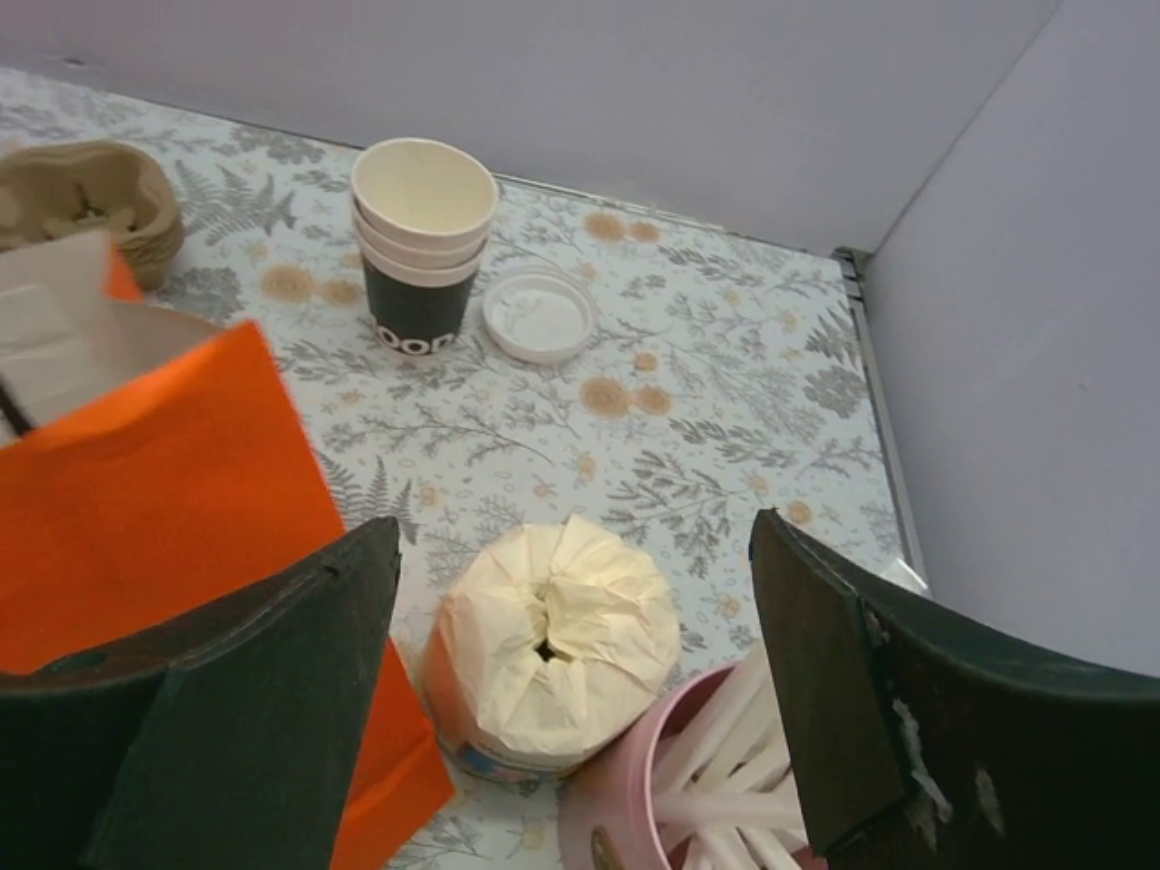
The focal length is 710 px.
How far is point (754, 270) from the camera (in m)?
0.697
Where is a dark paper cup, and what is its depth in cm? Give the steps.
Location: (417, 303)
Edges: (367, 295), (464, 306)
Size in pixels = √((464 − 367)² + (306 − 295)²) = 98 px
Physical size ≈ 6.6 cm
Distance = focal length × physical size ÷ size in pixels = 710 × 6.6 ÷ 98 = 47.8 cm
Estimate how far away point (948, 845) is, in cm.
7.2
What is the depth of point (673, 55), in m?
0.602
